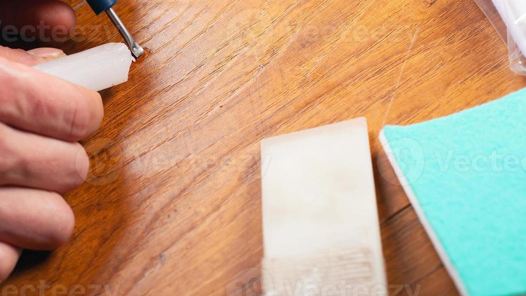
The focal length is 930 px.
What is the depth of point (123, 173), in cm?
25.7
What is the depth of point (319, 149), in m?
0.24
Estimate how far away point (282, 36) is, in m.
0.27
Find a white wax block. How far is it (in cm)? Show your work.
Position in the image: (93, 66)
Edges: (35, 68), (134, 60)
Size in pixels = sqrt((134 - 35)^2 + (68 - 60)^2) = 99 px
Real size: about 2.8 cm
Distance from the camera = focal length * real size / size in pixels = 930 * 2.8 / 99 = 26.3 cm
